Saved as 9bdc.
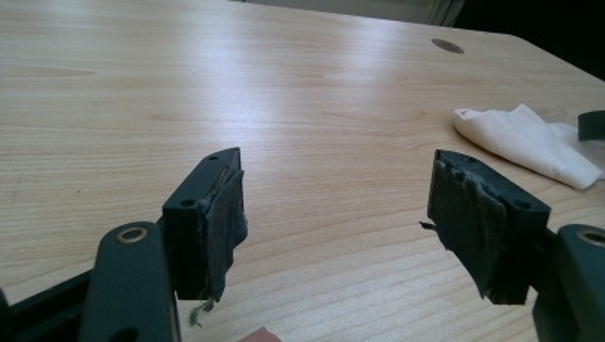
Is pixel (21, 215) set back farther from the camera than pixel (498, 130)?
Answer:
no
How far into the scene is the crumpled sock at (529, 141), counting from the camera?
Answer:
About 25.7 centimetres from the camera.
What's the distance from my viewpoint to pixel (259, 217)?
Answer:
Pixel (259, 217) sits about 15.8 centimetres away.
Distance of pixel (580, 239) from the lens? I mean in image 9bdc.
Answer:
Roughly 6.2 centimetres.
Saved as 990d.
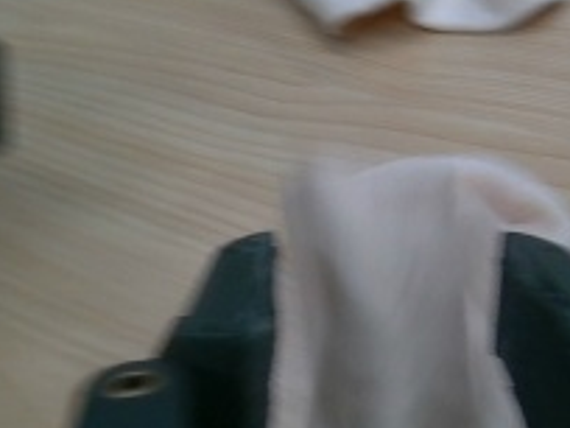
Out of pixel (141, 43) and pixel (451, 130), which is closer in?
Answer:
pixel (451, 130)
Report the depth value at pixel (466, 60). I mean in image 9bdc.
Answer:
Roughly 42.2 centimetres from the viewpoint.
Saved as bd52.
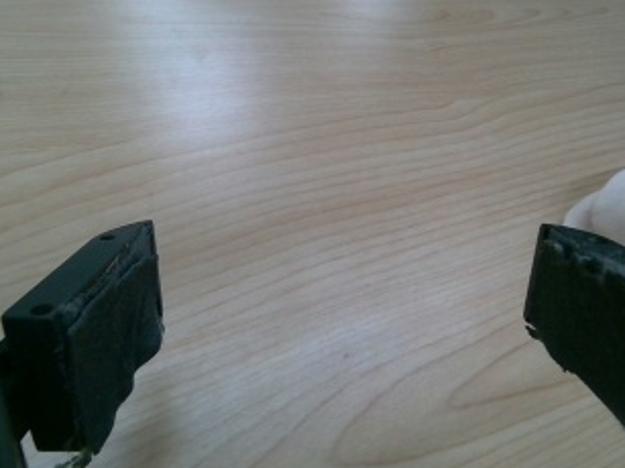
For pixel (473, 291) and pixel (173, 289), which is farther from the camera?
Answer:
Pixel (473, 291) is the farther one.
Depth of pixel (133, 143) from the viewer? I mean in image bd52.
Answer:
Pixel (133, 143) sits about 16.9 centimetres away.
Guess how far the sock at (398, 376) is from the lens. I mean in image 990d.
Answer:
11.4 centimetres from the camera.
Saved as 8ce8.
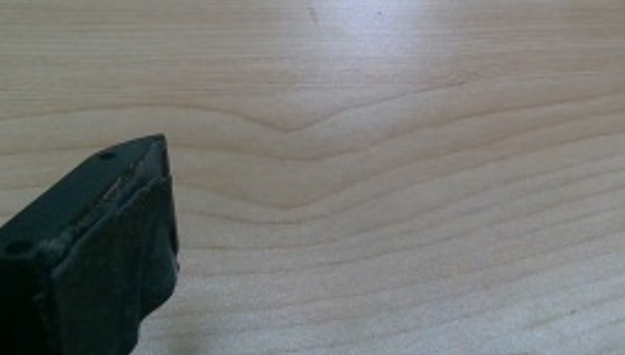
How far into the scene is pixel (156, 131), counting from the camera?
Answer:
Estimated at 14.5 centimetres.
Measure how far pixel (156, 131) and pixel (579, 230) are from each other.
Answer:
It comes to 11.4 centimetres.
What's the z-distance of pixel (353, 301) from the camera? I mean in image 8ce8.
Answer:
It's 12.0 centimetres away.
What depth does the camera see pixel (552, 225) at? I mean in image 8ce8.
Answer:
Around 13.4 centimetres.
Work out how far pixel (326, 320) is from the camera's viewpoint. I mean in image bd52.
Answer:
Roughly 13.9 centimetres from the viewpoint.
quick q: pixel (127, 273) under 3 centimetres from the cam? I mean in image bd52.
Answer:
no
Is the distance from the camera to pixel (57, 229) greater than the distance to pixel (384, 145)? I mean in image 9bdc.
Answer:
no
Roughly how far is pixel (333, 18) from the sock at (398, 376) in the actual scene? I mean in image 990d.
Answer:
About 14.8 centimetres.
